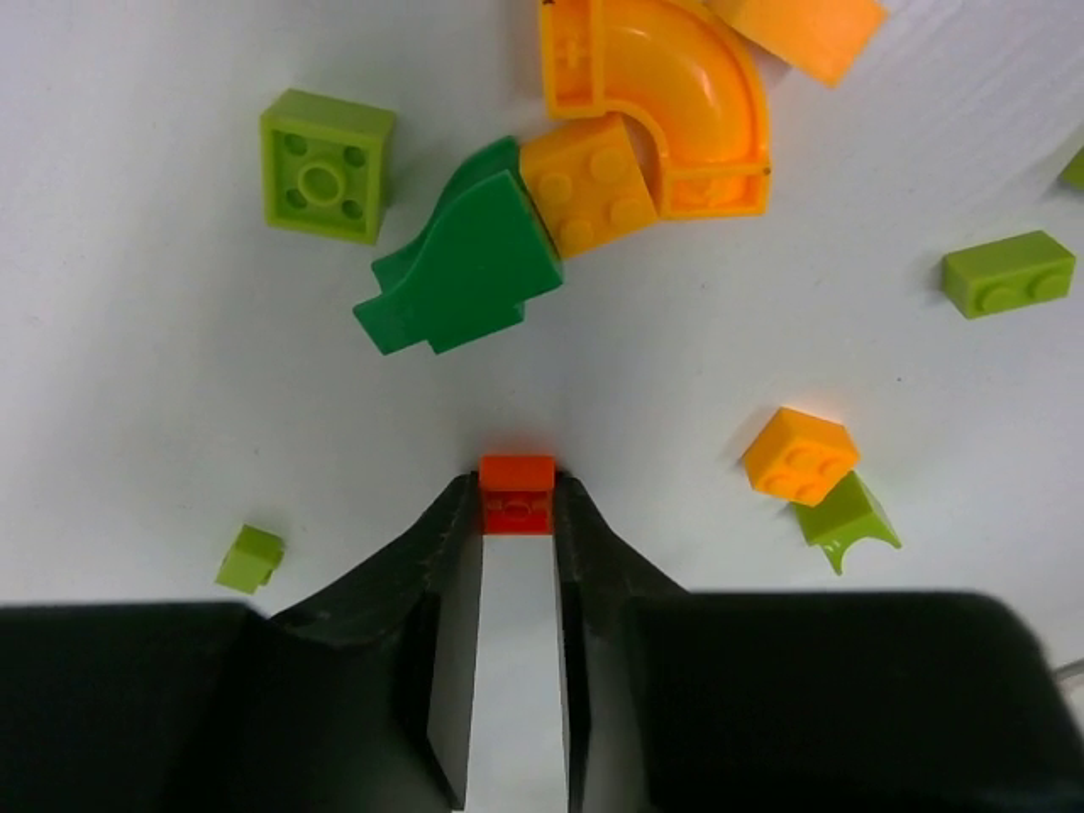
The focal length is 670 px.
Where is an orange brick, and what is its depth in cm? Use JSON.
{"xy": [800, 456], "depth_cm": 13.2}
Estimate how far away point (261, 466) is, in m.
0.143
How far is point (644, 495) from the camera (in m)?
0.150
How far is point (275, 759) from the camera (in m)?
0.045
